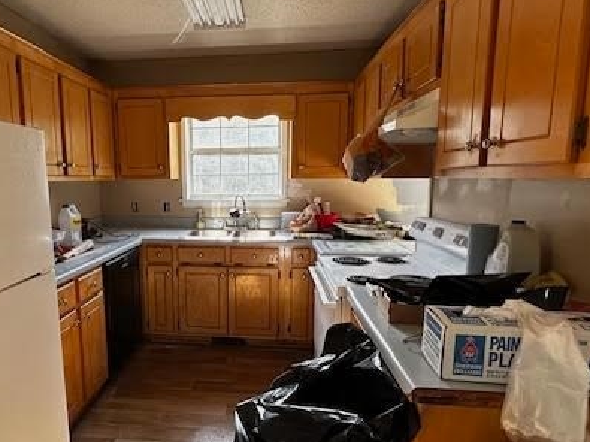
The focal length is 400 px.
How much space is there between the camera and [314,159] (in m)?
3.48

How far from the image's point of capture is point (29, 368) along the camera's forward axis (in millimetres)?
1146

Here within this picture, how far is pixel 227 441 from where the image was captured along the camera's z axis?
81.8 inches

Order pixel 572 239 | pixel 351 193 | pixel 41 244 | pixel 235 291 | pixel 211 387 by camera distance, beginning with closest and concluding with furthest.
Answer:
pixel 41 244
pixel 572 239
pixel 211 387
pixel 235 291
pixel 351 193

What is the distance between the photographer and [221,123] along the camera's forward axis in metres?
3.78

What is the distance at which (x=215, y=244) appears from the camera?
310 cm

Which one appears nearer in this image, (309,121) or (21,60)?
(21,60)

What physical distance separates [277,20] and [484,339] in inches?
96.4

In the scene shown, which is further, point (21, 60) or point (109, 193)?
point (109, 193)

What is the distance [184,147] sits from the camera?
3.71 metres

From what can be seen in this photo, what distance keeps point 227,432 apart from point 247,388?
0.47 meters

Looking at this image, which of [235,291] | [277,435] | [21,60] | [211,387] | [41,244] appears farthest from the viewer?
[235,291]

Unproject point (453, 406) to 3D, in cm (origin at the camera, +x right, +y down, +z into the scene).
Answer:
(35, 43, 98)

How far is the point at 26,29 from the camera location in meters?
2.43

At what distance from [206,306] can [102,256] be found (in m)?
1.05

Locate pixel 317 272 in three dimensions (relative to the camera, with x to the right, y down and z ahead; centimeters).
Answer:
(11, 31, 247)

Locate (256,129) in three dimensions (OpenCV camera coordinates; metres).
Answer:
(-0.40, -0.86, 3.82)

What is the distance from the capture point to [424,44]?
2005 mm

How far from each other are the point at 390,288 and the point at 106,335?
1940 mm

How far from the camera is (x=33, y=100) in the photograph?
2.12 m

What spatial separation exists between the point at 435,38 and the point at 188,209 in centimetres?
253

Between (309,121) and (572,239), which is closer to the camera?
(572,239)

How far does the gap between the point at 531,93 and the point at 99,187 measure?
343 cm
